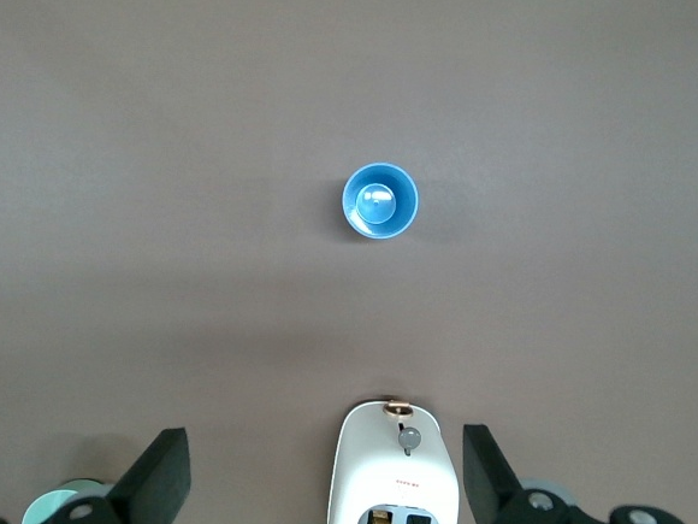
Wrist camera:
depth to the surface at (617, 37): 58.7cm
distance from camera to the surface at (620, 81): 59.2cm
measured distance the surface at (492, 135) to the surface at (467, 449): 53.6cm
